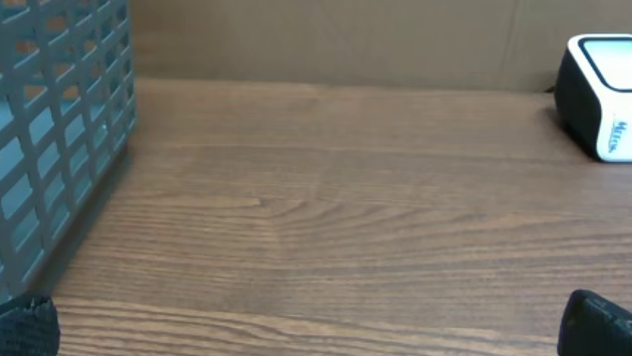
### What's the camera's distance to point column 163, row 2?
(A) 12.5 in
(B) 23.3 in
B

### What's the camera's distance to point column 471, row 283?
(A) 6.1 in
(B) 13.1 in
B

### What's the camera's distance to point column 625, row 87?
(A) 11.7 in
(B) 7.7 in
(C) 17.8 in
C

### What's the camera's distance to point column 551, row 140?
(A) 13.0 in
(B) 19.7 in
B

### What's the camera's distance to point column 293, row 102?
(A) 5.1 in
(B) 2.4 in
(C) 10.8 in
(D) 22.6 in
D

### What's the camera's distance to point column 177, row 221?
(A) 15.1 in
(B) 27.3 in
A

